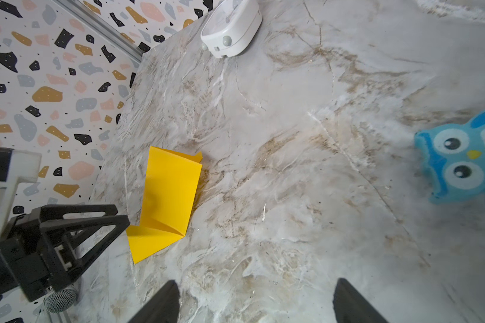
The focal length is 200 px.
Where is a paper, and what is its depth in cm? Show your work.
Position in the image: (168, 190)
Endpoints: (149, 256), (178, 152)
Span in the image = sqrt((178 - 149)**2 + (256 - 152)**2) = 108 px
Real span ~ 15.6 cm
Depth = focal length * real span / span in the image = 200 * 15.6 / 108 = 28.9 cm
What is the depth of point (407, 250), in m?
0.145
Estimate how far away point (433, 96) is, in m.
0.162
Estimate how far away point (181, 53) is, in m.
0.488
